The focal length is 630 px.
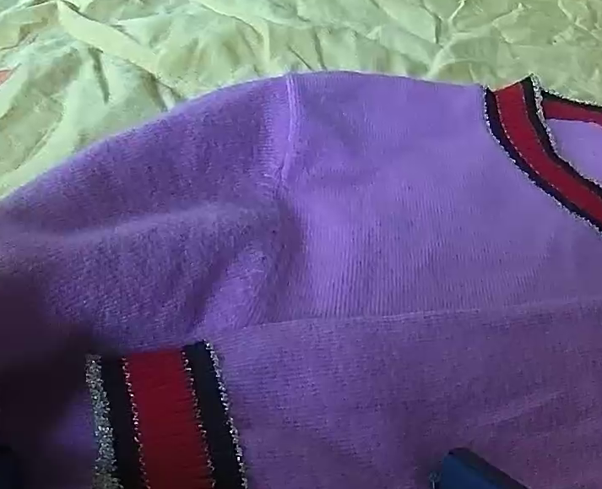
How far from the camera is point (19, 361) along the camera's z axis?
0.132 meters

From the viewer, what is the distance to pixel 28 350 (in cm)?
13.2

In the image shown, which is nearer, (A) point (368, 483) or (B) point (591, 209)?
(A) point (368, 483)

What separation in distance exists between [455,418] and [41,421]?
101mm

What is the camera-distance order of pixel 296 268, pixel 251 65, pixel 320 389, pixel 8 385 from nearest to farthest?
pixel 8 385 < pixel 320 389 < pixel 296 268 < pixel 251 65

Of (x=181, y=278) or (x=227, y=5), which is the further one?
(x=227, y=5)

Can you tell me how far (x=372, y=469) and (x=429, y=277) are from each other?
0.225ft

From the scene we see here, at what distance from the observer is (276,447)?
5.54 inches

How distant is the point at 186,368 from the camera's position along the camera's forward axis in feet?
0.495

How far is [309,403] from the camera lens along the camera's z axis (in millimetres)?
151

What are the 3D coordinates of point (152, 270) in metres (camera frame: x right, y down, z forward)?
(-0.037, 0.006, 0.153)

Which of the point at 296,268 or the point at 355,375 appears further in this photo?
the point at 296,268

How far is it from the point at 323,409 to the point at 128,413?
47mm

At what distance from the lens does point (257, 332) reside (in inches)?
6.49

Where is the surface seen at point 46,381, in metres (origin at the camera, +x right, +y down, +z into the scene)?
(-0.059, 0.031, 0.137)

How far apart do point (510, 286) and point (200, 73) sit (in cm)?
16.6

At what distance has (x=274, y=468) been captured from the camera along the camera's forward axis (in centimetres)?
13.6

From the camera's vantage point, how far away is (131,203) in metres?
0.164

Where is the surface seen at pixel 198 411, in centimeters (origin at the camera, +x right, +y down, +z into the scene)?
(-2.4, 3.9, 14.3)

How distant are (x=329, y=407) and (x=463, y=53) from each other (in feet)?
0.814

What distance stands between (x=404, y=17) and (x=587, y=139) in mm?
151

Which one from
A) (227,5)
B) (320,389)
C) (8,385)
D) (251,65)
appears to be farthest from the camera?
(227,5)

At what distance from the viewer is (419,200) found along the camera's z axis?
0.706 ft
